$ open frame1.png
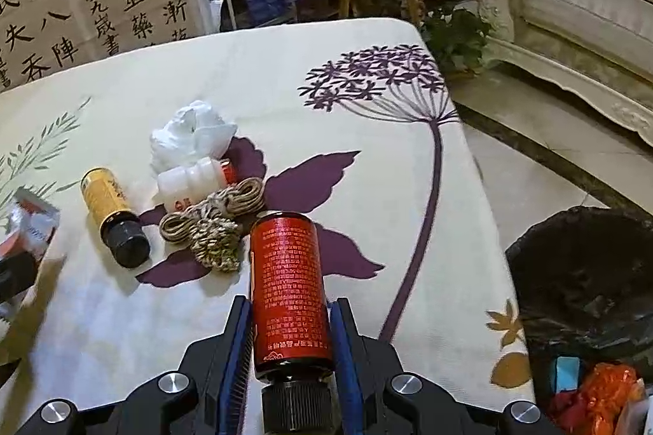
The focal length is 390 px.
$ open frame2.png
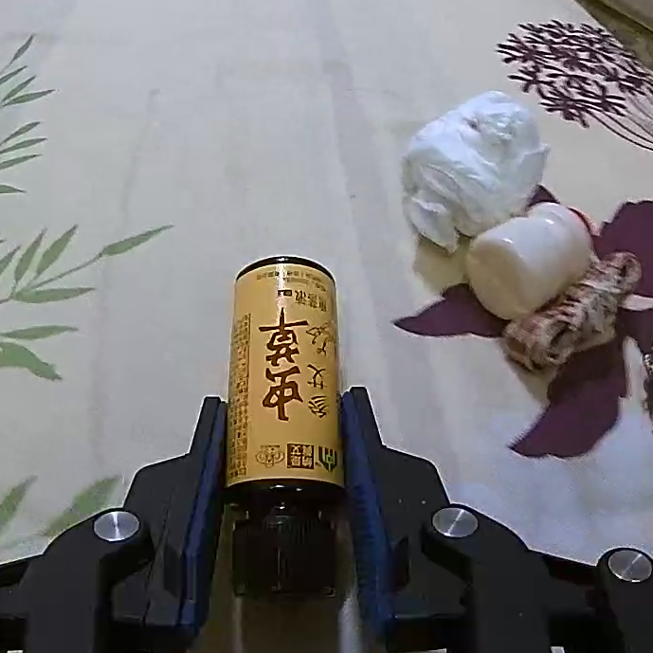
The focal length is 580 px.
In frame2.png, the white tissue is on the right.
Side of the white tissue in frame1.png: left.
